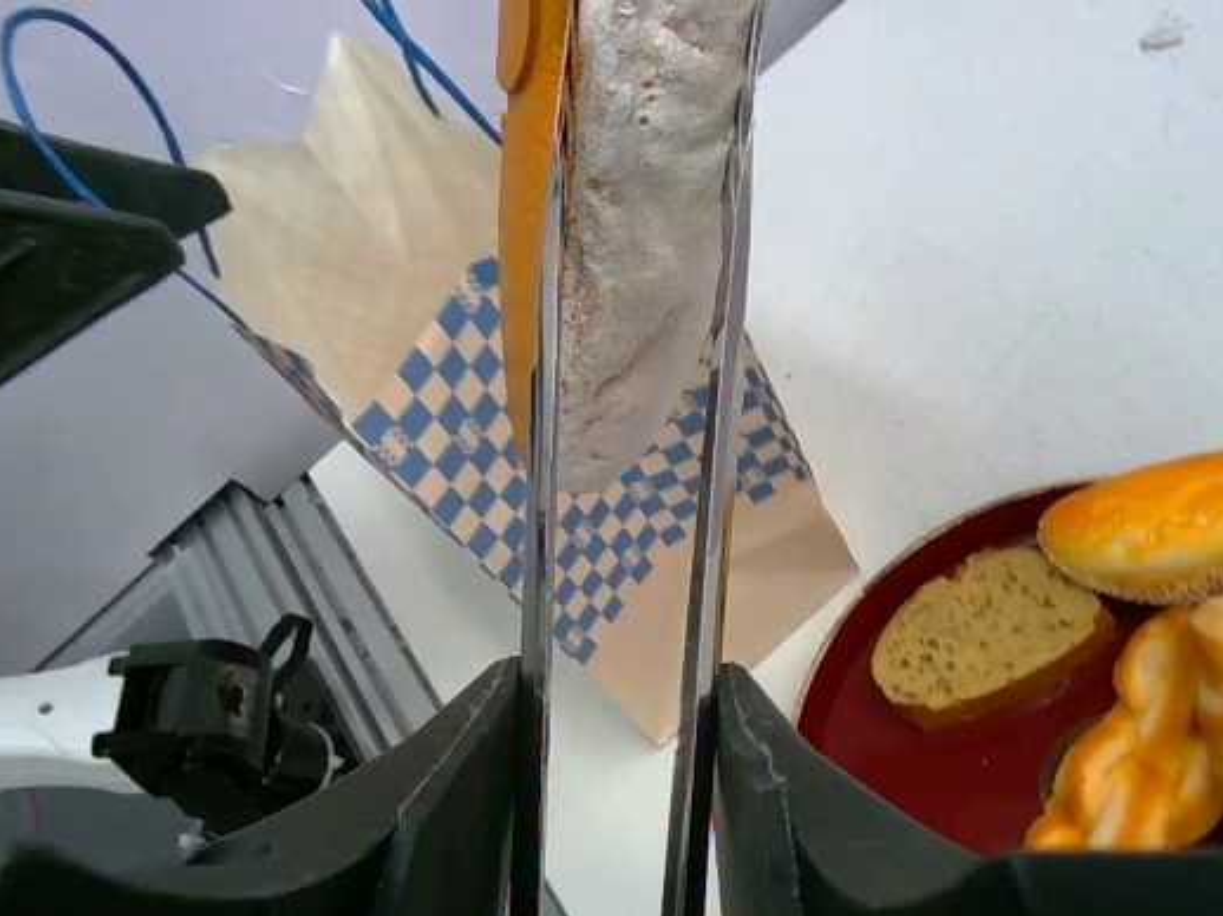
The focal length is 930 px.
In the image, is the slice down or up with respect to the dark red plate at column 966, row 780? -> up
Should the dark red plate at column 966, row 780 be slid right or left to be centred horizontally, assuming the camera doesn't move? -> left
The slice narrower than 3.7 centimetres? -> nope
